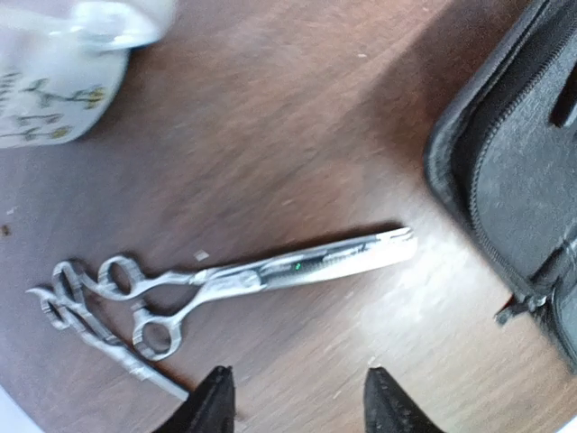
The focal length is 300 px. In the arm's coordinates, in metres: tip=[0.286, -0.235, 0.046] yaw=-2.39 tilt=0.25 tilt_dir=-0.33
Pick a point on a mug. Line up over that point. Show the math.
Mug: pixel (63, 47)
Going straight down, the gripper lands at: (310, 324)
Gap right in the picture ≈ -0.079 m
Gap up in the picture ≈ 0.115 m
Picture right, in the arm's axes = (cos(yaw), sin(yaw)) = (cos(-2.39), sin(-2.39)) = (-0.731, -0.683)
Picture up, in the arm's axes = (-sin(yaw), cos(yaw)) = (0.683, -0.731)
Move = gap right × picture right + gap up × picture up = -0.079 × (-0.731, -0.683) + 0.115 × (0.683, -0.731) = (0.136, -0.030) m
Target = tip + move = (0.286, -0.235) + (0.136, -0.030) = (0.422, -0.265) m
Distance to move = √(0.136² + (-0.030)²) = 0.139 m
Lined up to begin with (within 0.02 m)? 0.139 ≥ 0.02, so no
